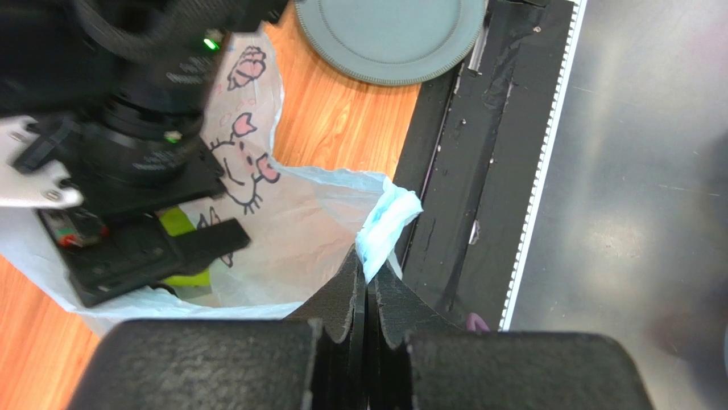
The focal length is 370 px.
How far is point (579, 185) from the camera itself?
0.425m

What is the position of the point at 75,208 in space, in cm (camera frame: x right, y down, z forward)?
(-14.5, 0.0, 18.1)

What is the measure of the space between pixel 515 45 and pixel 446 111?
11.9 centimetres

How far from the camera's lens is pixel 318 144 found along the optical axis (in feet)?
1.354

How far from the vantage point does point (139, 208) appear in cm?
20.0

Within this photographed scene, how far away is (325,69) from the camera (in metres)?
0.424

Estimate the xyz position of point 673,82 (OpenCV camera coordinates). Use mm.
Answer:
(375, -156, 450)

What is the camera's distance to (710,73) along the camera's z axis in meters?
0.455

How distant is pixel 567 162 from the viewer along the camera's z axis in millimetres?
428

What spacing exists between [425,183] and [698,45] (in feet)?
1.289

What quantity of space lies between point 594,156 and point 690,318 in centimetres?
21.2

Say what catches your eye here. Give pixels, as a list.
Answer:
- lime-green fruit (181,224)
- plastic bag (300,213)

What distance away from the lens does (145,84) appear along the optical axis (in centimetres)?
15.7

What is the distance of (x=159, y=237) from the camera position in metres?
0.211

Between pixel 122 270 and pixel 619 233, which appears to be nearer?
pixel 122 270

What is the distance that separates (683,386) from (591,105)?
33.4 centimetres

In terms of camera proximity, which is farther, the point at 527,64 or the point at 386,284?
the point at 527,64

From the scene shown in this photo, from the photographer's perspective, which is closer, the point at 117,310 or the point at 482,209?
the point at 117,310
